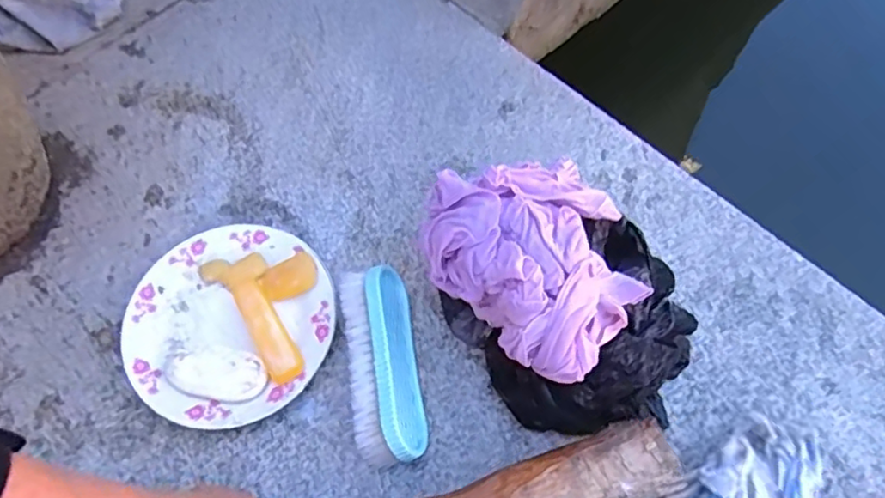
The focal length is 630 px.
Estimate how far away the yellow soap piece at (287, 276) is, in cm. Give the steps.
Edges: (263, 292), (316, 264)
True size across the line of sight ≈ 5.1 cm
Apparent size = √((316 − 263)² + (292 − 264)²) = 60 px
Depth = focal length × true size ÷ apparent size = 630 × 5.1 ÷ 60 = 53.5 cm
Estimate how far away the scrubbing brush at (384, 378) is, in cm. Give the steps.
Edges: (367, 269), (395, 462)
True size across the line of sight ≈ 15.5 cm
Apparent size = √((395 − 367)² + (462 − 269)²) = 195 px
Depth = focal length × true size ÷ apparent size = 630 × 15.5 ÷ 195 = 50.1 cm
